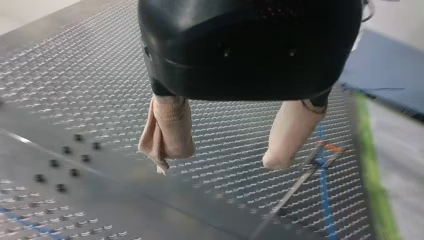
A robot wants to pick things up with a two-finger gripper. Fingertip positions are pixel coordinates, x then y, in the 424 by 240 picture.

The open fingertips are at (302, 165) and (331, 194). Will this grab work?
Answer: No

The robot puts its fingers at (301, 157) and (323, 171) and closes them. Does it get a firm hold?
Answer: Yes

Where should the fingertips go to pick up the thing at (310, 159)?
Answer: [[301, 154], [326, 174]]

